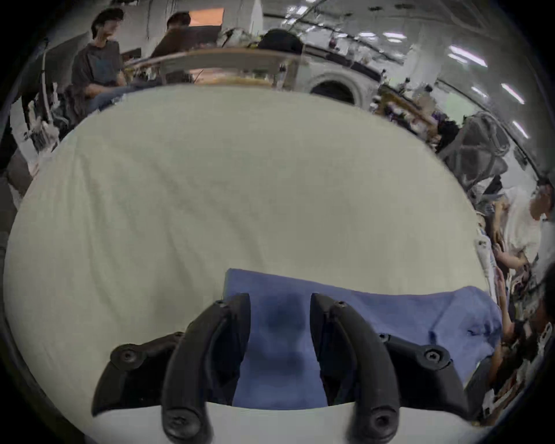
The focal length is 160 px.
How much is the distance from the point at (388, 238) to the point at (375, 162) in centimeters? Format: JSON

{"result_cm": 20.4}

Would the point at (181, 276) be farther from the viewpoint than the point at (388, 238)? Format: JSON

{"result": false}

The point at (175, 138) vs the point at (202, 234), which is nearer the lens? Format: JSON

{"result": "point at (202, 234)"}

